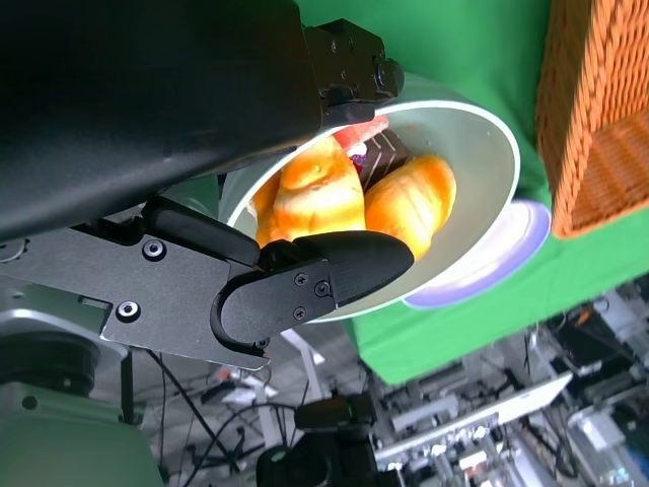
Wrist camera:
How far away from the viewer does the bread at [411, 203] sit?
25.6 cm
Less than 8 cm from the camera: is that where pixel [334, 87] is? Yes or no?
no
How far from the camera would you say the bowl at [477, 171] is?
28.8 cm
